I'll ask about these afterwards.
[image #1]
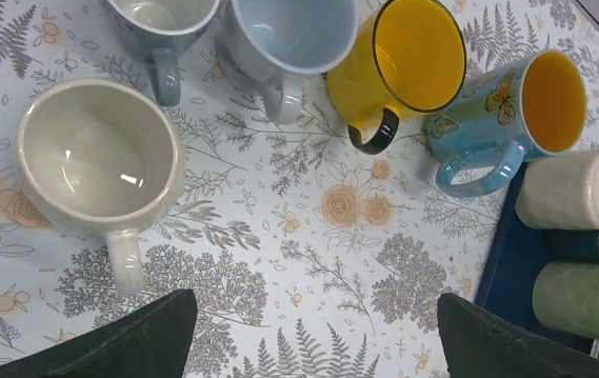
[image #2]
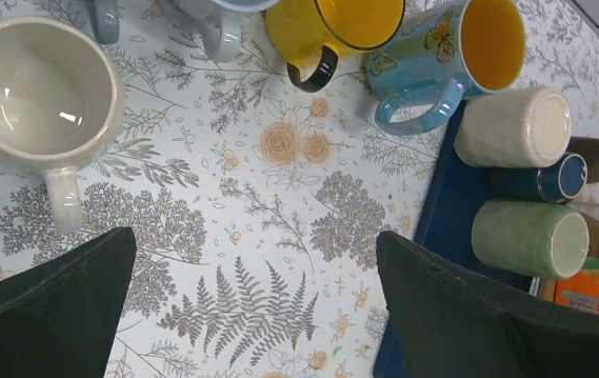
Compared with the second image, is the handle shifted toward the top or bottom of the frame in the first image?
Bottom.
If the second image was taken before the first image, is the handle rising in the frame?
No.
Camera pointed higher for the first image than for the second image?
Yes.
